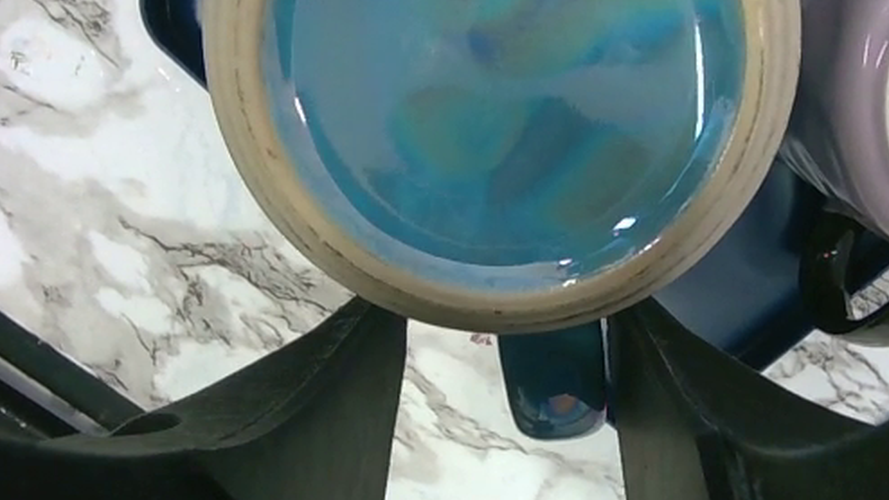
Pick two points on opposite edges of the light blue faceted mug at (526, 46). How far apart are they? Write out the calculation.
Real span ~ 8.5 cm
Edge pixels: (206, 46), (798, 46)
Apparent span = 798 - 206 = 592 px
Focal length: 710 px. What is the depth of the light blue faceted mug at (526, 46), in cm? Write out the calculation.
Depth = focal length * real span / apparent span = 710 * 8.5 / 592 = 10.2 cm
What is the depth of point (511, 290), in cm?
10.8
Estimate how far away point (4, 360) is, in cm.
25.7
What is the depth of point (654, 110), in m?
0.10
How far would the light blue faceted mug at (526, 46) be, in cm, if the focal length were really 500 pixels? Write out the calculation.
Depth = focal length * real span / apparent span = 500 * 8.5 / 592 = 7.2 cm
